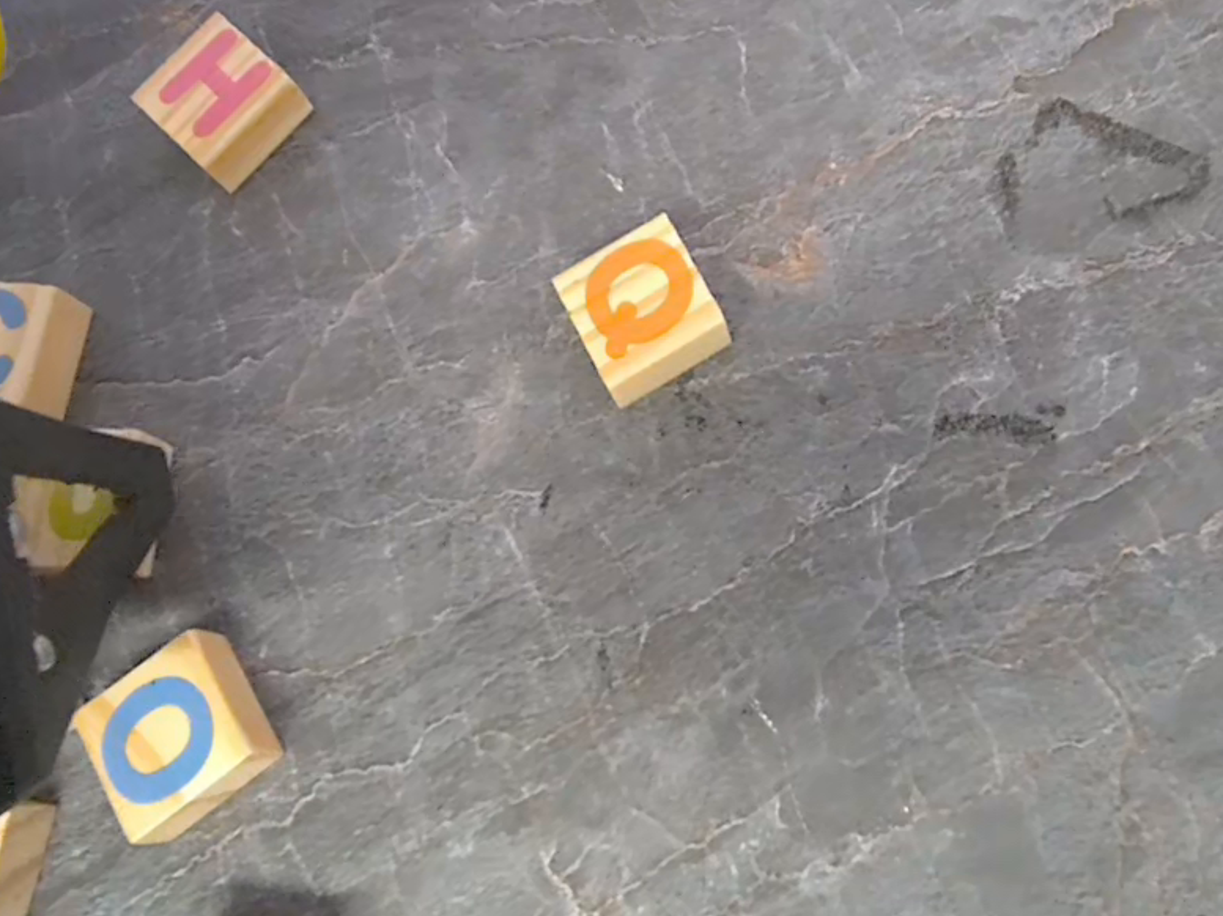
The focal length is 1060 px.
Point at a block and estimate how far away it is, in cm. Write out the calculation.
Location: (181, 743)
Endpoints: (130, 674), (223, 804)
Span in pixels = √((223 - 130)² + (804 - 674)²) = 160 px
Actual span ≈ 3.2 cm
Depth = focal length × actual span / span in pixels = 1060 × 3.2 / 160 = 21.2 cm
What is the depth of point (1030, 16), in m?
0.265
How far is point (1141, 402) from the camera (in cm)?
23.6
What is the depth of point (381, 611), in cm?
23.9
